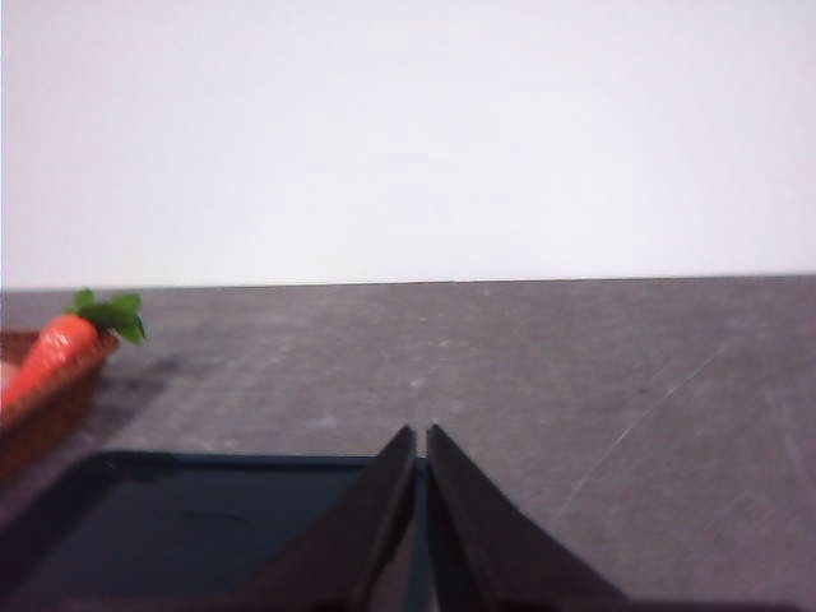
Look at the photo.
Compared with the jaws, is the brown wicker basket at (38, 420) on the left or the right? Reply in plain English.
Easy: left.
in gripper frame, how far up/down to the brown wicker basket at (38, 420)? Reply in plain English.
Move the gripper 0.157 metres down.
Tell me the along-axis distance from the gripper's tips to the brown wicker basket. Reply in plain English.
About 0.255 metres along the axis.
